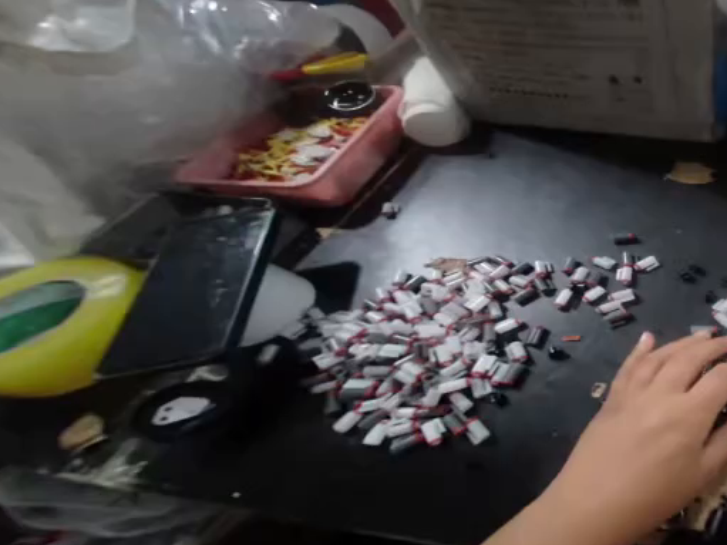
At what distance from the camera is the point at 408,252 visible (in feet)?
1.560

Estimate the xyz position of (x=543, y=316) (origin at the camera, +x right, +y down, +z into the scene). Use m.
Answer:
(0.112, 0.049, 0.363)

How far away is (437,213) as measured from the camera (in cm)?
49.5

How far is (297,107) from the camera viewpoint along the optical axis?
63.3 centimetres

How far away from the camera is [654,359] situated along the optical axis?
0.794 feet

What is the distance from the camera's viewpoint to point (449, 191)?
0.511 meters

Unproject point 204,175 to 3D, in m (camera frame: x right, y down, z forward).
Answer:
(-0.129, -0.125, 0.615)

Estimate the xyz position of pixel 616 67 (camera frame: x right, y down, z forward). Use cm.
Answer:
(17.0, -23.5, 35.3)

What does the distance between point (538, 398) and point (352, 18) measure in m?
0.593

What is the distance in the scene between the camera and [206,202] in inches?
23.63

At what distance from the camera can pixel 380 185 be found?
0.564 meters

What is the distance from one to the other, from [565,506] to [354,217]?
1.336 feet

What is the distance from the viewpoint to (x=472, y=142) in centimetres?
55.3

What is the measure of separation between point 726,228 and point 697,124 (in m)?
0.146

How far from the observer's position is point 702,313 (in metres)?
0.285
